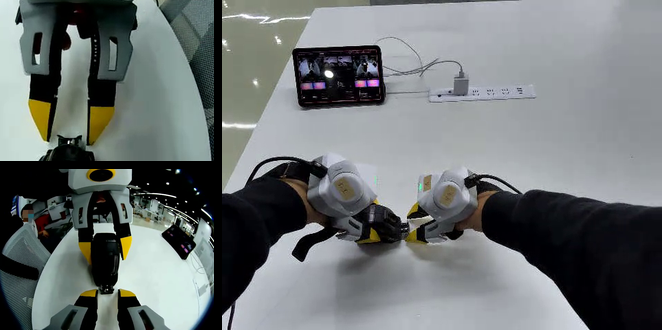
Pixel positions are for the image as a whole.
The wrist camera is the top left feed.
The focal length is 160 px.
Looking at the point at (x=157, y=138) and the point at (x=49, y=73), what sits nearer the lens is the point at (x=49, y=73).
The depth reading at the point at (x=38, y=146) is 15.3 cm.
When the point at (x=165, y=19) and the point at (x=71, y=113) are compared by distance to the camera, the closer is the point at (x=71, y=113).
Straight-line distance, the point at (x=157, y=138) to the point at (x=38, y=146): 14.2 cm.
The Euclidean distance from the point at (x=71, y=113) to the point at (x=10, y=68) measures 11.5 cm.
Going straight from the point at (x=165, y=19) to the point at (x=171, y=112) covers 22.8 cm.
